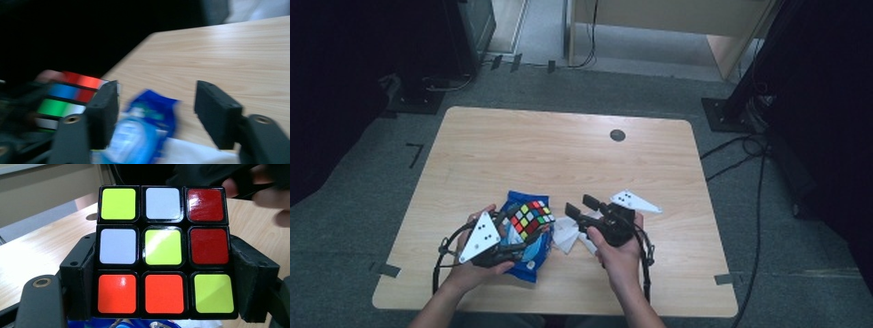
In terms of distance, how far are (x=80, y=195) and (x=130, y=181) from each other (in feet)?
1.93

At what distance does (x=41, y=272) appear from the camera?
1.067 feet

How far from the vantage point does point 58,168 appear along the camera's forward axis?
1547mm

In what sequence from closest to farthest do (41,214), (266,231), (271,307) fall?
(271,307), (266,231), (41,214)

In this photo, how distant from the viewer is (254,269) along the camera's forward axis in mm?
70

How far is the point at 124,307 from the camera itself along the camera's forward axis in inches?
3.16

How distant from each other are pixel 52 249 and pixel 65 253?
43 mm

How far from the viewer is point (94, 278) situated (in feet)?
0.27

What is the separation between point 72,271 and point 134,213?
0.04 meters

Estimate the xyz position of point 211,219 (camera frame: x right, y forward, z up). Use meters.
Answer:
(0.030, 0.088, 0.012)

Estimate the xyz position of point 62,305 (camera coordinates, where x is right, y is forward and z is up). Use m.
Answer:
(-0.026, 0.060, -0.019)

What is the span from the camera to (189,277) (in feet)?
0.27

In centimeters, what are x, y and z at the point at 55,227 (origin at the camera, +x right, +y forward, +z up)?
(-22.7, 48.0, 4.7)

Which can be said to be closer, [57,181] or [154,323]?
[154,323]

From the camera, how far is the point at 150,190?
9.0 cm

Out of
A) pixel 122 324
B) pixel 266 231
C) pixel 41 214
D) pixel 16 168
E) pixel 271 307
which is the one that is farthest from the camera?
pixel 41 214

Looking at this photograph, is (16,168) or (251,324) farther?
(16,168)

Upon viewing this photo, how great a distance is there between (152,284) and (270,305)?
44 mm

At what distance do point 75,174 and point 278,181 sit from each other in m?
1.78

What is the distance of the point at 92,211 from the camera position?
543 mm

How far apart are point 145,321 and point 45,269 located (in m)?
0.22

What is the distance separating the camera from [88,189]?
1.83 metres

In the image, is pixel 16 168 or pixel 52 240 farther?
pixel 16 168
